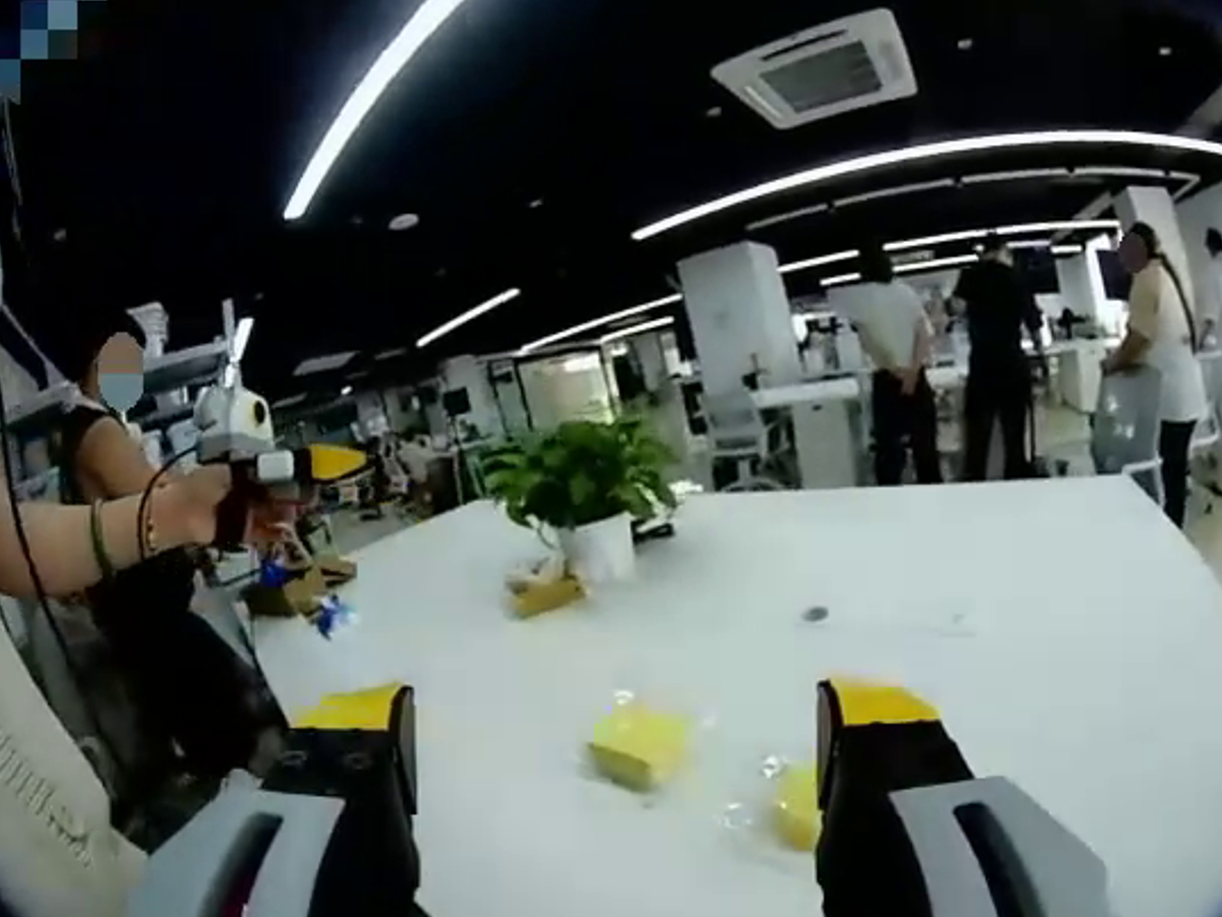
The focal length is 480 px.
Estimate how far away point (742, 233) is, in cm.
524.8
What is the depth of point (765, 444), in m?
3.465
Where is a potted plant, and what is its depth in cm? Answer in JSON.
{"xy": [579, 481], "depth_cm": 83.0}
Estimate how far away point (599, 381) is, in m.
6.182
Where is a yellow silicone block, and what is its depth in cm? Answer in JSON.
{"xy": [640, 742], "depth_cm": 42.5}
